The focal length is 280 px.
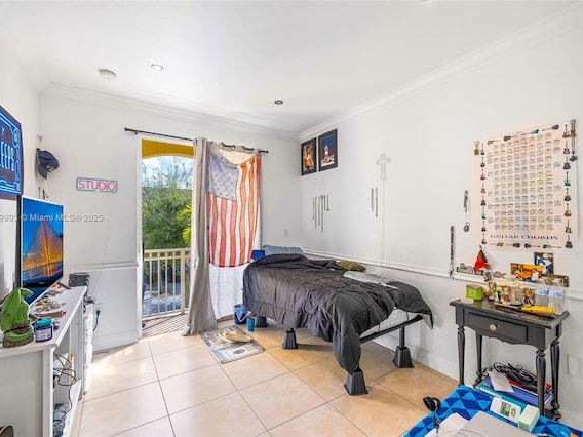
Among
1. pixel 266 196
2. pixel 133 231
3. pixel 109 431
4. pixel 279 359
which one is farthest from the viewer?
pixel 266 196

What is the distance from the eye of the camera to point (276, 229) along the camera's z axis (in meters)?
4.20

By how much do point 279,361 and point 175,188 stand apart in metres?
3.16

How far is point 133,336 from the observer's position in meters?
3.14

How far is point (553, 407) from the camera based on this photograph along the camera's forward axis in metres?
1.72

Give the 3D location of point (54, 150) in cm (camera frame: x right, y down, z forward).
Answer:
(-231, -67, 284)

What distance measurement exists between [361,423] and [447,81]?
2764 mm

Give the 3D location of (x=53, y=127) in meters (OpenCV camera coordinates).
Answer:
(-2.33, -0.89, 2.84)

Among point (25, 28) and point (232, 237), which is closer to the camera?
point (25, 28)

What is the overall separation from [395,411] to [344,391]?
39cm

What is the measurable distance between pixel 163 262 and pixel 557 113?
457 centimetres

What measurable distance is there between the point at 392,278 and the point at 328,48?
2207 millimetres

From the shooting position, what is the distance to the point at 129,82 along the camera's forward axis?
274cm

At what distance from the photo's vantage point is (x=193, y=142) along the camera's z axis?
137 inches

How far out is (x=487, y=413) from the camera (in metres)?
1.04

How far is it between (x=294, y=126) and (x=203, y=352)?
3.01 meters

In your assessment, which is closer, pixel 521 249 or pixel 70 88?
pixel 521 249

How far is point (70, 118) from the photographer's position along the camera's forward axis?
9.56 ft

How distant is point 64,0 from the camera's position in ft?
5.67

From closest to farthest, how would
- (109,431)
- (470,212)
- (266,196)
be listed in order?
(109,431) < (470,212) < (266,196)

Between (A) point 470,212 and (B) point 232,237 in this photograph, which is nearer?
(A) point 470,212

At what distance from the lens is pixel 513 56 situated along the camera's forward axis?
6.65ft

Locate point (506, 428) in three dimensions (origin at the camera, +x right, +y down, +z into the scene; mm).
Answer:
(737, 718, 943)
